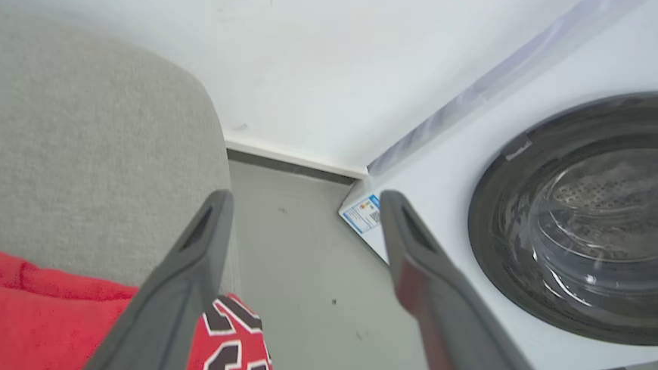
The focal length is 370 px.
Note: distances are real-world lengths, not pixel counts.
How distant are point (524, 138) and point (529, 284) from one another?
285mm

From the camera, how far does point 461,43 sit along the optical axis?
24.97 inches

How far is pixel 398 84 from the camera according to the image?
27.23 inches

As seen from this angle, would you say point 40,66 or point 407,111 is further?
point 407,111

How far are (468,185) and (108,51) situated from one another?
572 millimetres

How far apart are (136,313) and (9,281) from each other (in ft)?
0.49

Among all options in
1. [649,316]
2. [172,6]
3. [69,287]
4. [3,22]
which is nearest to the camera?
[69,287]

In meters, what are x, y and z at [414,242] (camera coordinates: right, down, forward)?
(0.019, 0.013, 0.086)

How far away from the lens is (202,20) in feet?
1.68

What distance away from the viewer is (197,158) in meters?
0.32

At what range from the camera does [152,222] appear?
0.26 meters

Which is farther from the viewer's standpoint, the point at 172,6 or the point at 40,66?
the point at 172,6

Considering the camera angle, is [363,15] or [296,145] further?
[296,145]

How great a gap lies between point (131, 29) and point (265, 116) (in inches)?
10.64

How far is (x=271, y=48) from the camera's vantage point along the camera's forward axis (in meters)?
0.58

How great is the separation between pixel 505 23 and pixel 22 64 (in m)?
0.65

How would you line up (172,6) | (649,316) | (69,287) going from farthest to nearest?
(649,316), (172,6), (69,287)

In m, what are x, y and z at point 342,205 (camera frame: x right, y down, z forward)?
(0.030, 0.048, 0.900)

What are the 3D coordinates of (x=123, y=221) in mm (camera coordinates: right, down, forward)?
(-143, 25, 248)

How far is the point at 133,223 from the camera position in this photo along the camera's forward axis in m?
0.25

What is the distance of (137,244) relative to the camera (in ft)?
0.81

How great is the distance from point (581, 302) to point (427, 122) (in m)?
0.42

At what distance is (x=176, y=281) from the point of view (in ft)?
0.25
